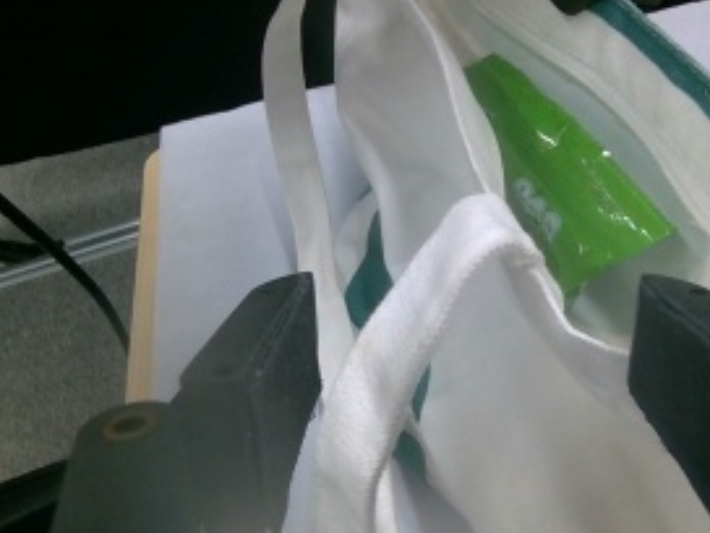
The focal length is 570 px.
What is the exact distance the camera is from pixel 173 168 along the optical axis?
44.8 cm

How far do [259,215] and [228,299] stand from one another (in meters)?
0.068

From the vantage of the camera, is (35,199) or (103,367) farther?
(35,199)

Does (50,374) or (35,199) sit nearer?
(50,374)

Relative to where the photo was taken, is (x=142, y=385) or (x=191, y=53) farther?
(x=191, y=53)

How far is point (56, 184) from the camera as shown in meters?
1.556

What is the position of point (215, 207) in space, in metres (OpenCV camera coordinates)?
(-0.096, -0.041, 0.411)

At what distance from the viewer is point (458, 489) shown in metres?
0.243

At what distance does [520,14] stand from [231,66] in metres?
1.167

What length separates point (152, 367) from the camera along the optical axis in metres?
0.341

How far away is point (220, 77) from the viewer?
128.9 centimetres

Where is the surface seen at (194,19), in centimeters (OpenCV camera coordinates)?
(-31.3, -48.8, 117.6)

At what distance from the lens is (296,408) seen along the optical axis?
8.8cm

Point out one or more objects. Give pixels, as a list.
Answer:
- white handle strap [395,359]

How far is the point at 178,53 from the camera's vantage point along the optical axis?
1.233 m

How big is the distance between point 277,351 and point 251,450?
0.014 m

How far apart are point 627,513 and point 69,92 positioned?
1357 millimetres

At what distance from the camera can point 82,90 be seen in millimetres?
1277
